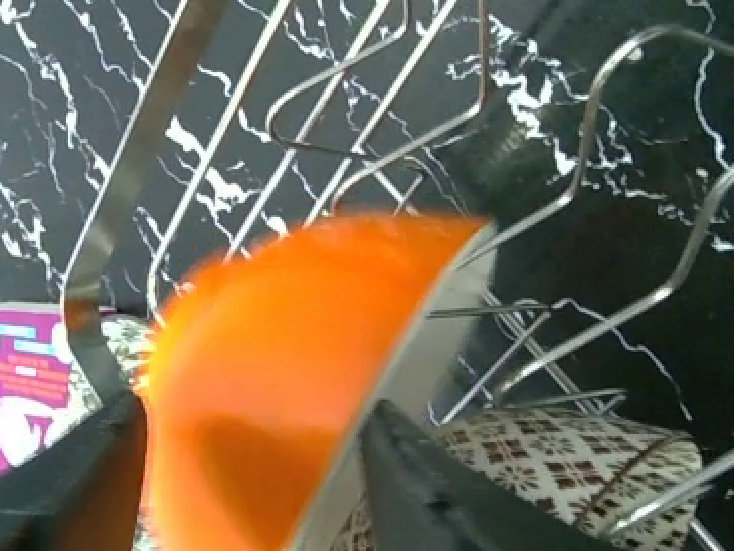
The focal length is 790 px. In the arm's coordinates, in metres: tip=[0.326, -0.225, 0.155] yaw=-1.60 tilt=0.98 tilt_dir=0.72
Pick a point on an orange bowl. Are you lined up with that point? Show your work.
Orange bowl: pixel (272, 352)
Going straight down, the gripper lands at: (254, 406)
Offset right in the picture ~ 0.006 m
Offset up in the picture ~ 0.011 m
Picture right, in the arm's axes = (cos(yaw), sin(yaw)) = (cos(-1.60), sin(-1.60)) = (-0.029, -1.000)
Picture up, in the arm's axes = (-sin(yaw), cos(yaw)) = (1.000, -0.029)
Move = offset right * picture right + offset up * picture up = 0.006 * (-0.029, -1.000) + 0.011 * (1.000, -0.029) = (0.011, -0.006) m
Goal = tip + move = (0.326, -0.225) + (0.011, -0.006) = (0.337, -0.231) m
Distance to move = sqrt(0.011**2 + (-0.006)**2) = 0.013 m
Lined up (within 0.02 m)? 0.013 < 0.02, so yes
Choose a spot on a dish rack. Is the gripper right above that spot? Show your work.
Dish rack: pixel (397, 171)
Going straight down, the gripper lands at: (254, 406)
Offset right in the picture ~ -0.074 m (measured in the arm's xy plane; from this camera angle, the point appears right of the landing spot)
Offset up in the picture ~ 0.038 m
Picture right, in the arm's axes = (cos(yaw), sin(yaw)) = (cos(-1.60), sin(-1.60)) = (-0.029, -1.000)
Picture up, in the arm's axes = (-sin(yaw), cos(yaw)) = (1.000, -0.029)
Move = offset right * picture right + offset up * picture up = -0.074 * (-0.029, -1.000) + 0.038 * (1.000, -0.029) = (0.040, 0.073) m
Goal = tip + move = (0.326, -0.225) + (0.040, 0.073) = (0.366, -0.152) m
Distance to move = sqrt(0.040**2 + 0.073**2) = 0.083 m
Lined up (within 0.02 m)? 0.083 >= 0.02, so no
